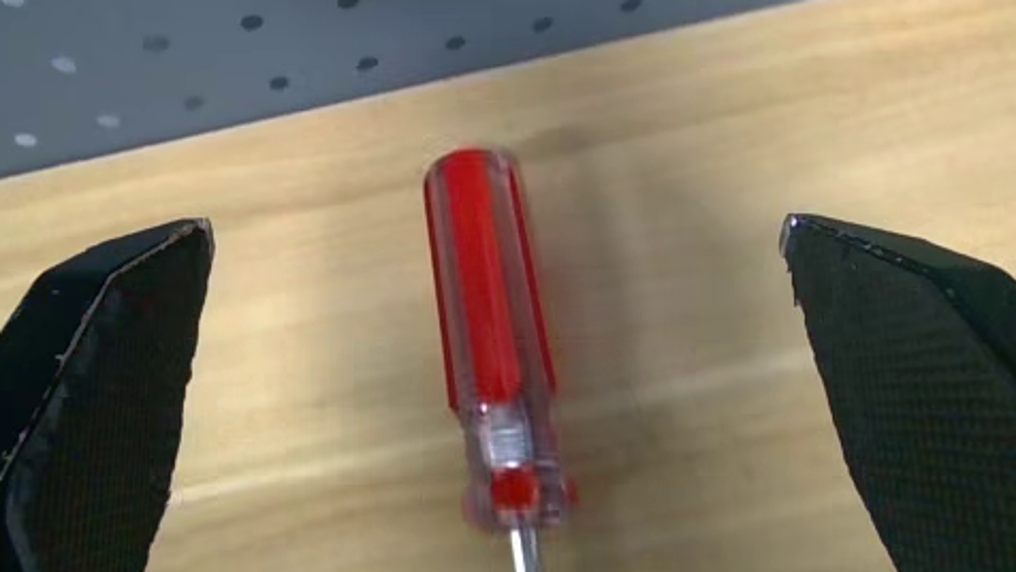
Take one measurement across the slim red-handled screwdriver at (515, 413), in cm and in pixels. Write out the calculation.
Actual size: about 1.9 cm
Edge pixels: (459, 421), (552, 408)
Size in pixels = sqrt((552 - 459)^2 + (421 - 408)^2) = 94 px
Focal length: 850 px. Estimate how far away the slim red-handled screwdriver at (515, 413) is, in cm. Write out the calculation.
Distance = focal length * actual size / size in pixels = 850 * 1.9 / 94 = 17.2 cm
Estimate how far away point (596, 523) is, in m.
0.18
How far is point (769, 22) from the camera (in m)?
0.24
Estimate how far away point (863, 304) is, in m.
0.09
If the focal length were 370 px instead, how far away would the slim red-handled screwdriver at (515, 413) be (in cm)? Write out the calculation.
Distance = focal length * actual size / size in pixels = 370 * 1.9 / 94 = 7.5 cm
